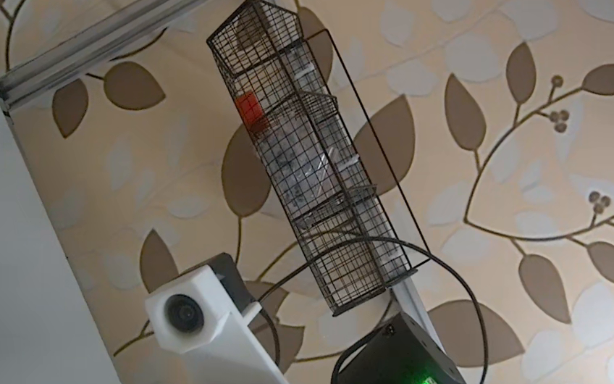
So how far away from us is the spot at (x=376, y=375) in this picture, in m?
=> That's 0.282 meters.
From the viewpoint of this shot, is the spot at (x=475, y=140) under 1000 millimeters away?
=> yes
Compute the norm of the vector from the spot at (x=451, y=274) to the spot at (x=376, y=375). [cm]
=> Looks like 45.0 centimeters.
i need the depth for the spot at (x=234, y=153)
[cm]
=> 77.3 centimeters, roughly.
